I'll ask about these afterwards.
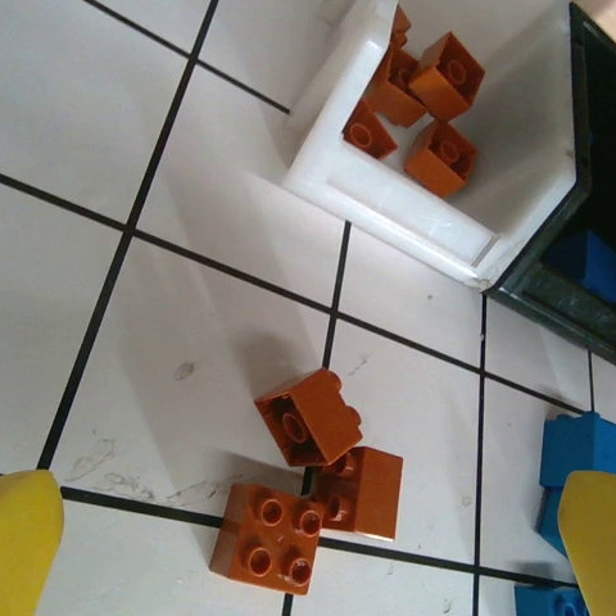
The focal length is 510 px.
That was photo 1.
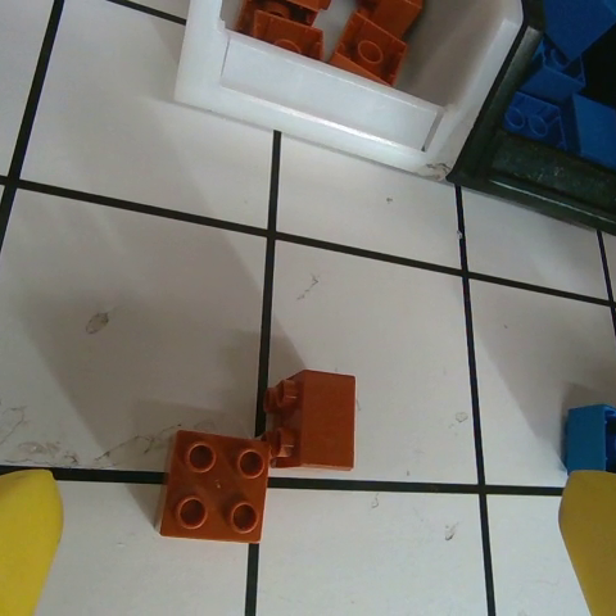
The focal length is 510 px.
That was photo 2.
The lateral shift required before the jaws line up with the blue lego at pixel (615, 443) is 13.6 centimetres to the right.
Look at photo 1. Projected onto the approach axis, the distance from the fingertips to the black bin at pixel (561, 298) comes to 18.0 centimetres.
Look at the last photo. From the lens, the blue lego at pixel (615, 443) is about 22.2 centimetres away.
